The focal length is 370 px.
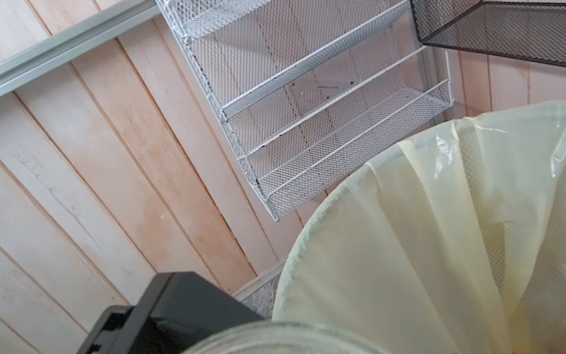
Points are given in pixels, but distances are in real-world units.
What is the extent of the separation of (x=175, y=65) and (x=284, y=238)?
339 mm

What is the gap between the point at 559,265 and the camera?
28.1 cm

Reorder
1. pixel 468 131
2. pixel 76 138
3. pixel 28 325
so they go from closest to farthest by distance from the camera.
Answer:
pixel 468 131 → pixel 76 138 → pixel 28 325

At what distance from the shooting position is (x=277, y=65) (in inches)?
21.79

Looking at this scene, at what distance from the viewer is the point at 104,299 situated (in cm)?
60.2

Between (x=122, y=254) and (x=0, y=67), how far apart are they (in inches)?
11.32

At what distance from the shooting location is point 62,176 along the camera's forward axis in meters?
0.523

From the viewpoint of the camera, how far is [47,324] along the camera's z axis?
0.581 m

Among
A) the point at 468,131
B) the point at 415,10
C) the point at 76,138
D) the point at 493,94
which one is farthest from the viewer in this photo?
the point at 493,94

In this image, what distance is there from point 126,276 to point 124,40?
33.5cm

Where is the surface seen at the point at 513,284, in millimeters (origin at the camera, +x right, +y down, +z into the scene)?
(191, 83, 303)

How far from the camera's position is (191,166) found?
1.909 feet

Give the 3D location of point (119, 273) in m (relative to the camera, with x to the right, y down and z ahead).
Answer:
(-0.257, 0.142, 0.597)

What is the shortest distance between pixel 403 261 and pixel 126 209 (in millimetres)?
437

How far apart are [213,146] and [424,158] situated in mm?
379

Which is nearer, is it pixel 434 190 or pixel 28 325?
pixel 434 190

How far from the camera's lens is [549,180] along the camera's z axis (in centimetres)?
25.3

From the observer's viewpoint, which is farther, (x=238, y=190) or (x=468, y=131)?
(x=238, y=190)

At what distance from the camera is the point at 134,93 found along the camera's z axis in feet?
1.704

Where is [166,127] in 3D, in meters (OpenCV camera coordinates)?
(-0.170, -0.067, 0.550)

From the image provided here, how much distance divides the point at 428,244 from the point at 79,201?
1.563ft

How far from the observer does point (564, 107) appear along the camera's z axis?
0.239 metres

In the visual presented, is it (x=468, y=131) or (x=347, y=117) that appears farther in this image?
(x=347, y=117)
